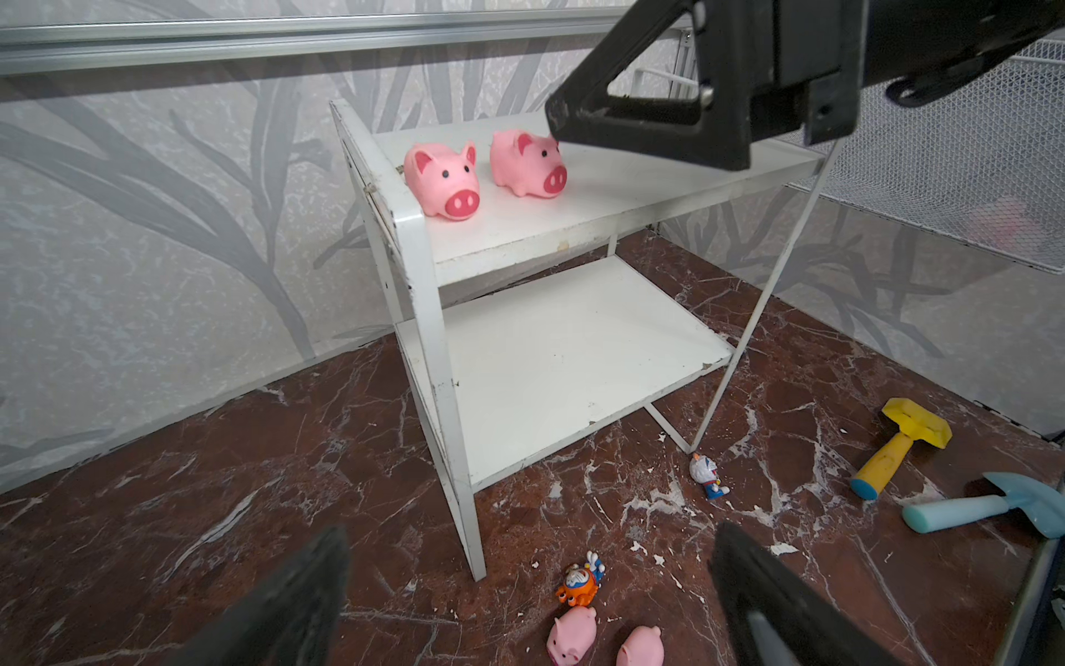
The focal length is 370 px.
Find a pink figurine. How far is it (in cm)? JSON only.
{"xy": [571, 636], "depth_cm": 32.1}
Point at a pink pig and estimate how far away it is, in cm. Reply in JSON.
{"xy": [438, 172], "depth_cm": 17.1}
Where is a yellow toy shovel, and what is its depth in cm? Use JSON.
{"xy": [918, 424], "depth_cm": 47.1}
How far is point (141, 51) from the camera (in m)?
0.337
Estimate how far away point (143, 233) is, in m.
0.427
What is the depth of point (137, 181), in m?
0.403
